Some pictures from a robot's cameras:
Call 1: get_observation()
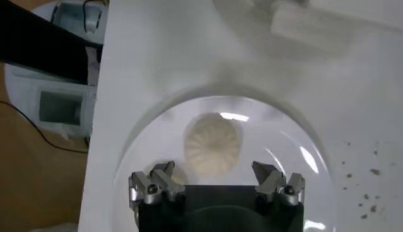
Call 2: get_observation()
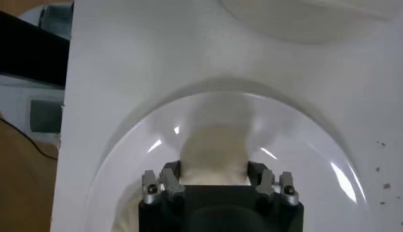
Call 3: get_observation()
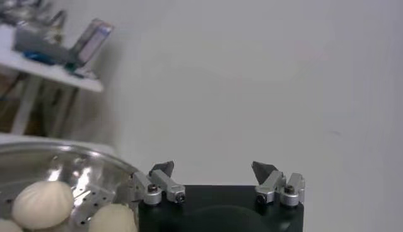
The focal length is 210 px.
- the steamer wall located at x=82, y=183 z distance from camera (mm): 405
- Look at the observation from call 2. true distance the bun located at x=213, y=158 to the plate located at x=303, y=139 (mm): 105
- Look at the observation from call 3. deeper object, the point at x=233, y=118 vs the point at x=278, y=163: point at x=233, y=118
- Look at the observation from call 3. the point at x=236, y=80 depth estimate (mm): 531
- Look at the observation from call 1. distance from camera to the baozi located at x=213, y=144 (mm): 313
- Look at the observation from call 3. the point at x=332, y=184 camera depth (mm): 335
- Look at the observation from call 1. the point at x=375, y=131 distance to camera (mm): 322
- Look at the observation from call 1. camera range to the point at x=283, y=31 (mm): 195
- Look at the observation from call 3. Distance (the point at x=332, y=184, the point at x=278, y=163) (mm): 97
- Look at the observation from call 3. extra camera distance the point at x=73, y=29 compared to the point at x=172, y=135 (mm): 864
